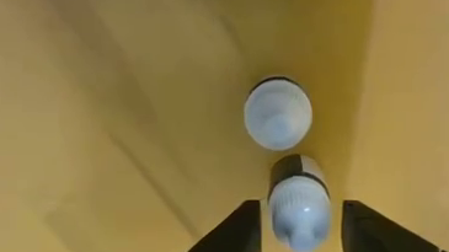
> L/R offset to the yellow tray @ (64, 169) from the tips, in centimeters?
Left 9 cm
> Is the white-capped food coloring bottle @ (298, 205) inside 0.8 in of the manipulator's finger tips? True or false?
True
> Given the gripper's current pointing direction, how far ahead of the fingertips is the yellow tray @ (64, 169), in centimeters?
Approx. 4 cm
